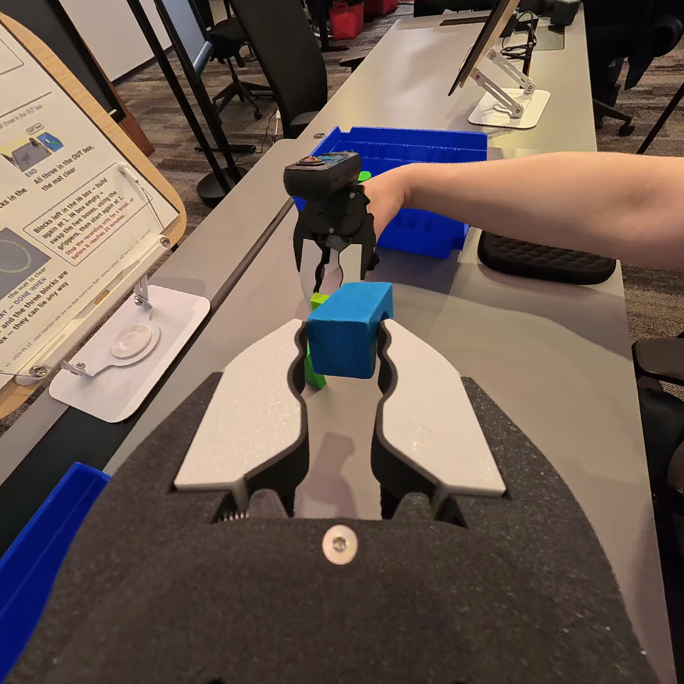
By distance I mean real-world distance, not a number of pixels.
Prompt: What's the spatial distance between point <279, 488> and point <41, 266>?
Response: approx. 0.371 meters

Prompt: Measure the straight-line distance from point <287, 245> to point <678, 69>.
Response: approx. 3.507 meters

Prompt: What's the range from the camera to point <92, 109>?
Response: approx. 0.318 meters

Prompt: Work out how far point <16, 389> is from the camera's viewpoint.
Response: approx. 0.279 meters

Prompt: Is point <678, 69> less than 1 meter from the camera? True or false?
Response: false

